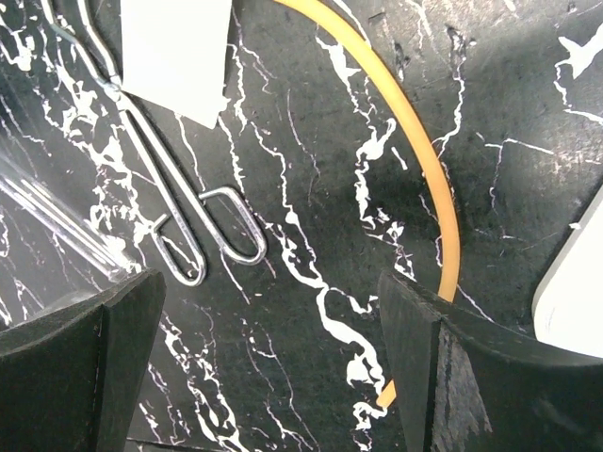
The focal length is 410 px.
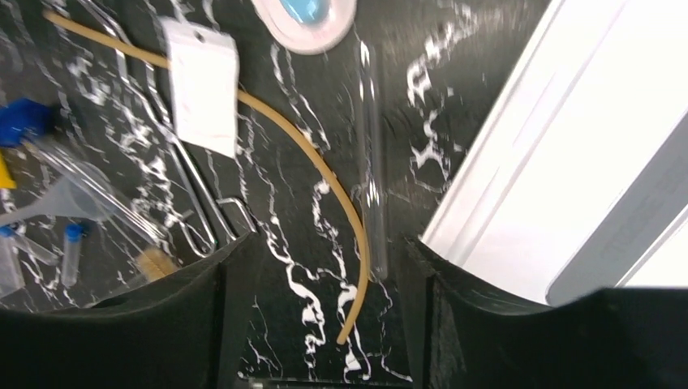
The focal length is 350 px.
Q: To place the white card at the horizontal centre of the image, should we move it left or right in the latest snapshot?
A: right
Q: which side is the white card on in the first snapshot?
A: left
